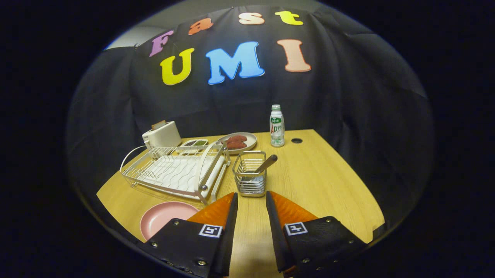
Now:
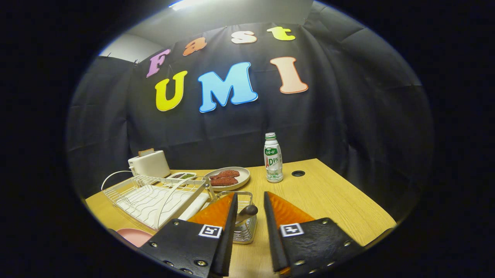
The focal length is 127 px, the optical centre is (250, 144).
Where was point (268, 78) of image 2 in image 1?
[275, 56]
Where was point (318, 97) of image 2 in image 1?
[320, 77]
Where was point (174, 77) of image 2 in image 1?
[180, 54]
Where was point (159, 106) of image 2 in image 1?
[166, 81]
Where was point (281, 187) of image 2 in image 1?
[282, 151]
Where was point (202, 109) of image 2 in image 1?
[210, 82]
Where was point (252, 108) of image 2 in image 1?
[259, 82]
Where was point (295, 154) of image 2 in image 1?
[295, 123]
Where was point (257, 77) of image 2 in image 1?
[264, 55]
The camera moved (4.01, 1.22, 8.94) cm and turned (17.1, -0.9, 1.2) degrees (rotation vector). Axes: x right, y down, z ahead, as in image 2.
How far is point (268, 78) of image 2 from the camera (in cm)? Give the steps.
Match in image 1: (275, 56)
Lens distortion: too large to triangulate
Depth ≈ 57.7 cm
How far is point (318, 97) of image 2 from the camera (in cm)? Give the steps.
Match in image 1: (320, 77)
Lens distortion: too large to triangulate
Depth ≈ 56.4 cm
